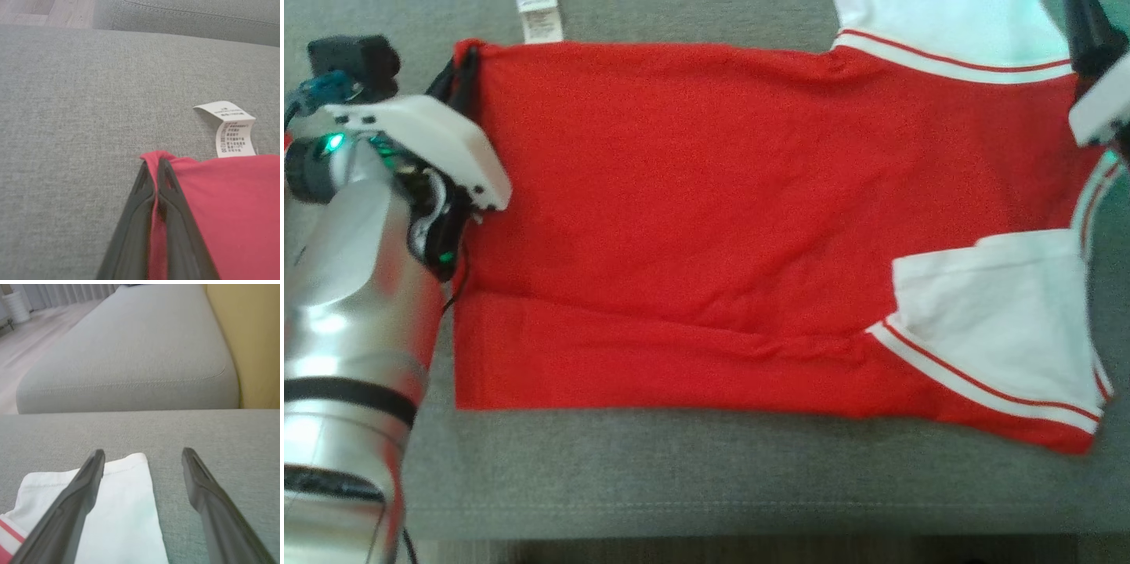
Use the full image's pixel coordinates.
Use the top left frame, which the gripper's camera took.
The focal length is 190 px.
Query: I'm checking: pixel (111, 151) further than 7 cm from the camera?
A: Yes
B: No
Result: A
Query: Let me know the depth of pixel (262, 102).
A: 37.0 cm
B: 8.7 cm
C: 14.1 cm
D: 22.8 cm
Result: C
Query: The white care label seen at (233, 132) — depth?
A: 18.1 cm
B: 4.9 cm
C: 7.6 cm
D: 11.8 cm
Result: D
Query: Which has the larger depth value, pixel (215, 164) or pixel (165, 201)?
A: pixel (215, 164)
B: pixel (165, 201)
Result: A
